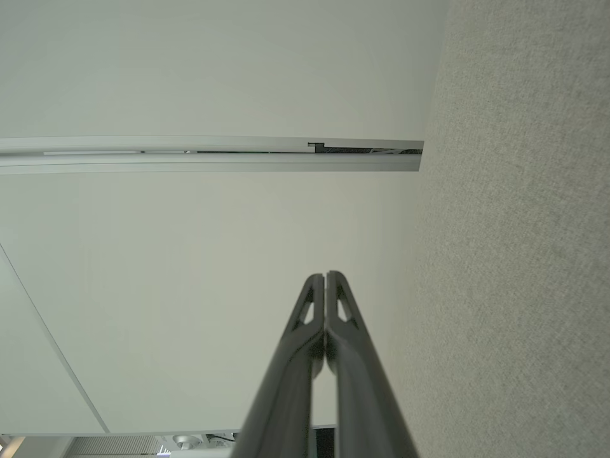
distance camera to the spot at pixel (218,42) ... 60.1 centimetres.
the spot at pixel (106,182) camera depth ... 71.8 centimetres.
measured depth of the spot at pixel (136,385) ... 94.5 centimetres.
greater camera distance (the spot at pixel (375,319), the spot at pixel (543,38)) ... The spot at pixel (375,319).
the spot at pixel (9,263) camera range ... 79.5 centimetres.
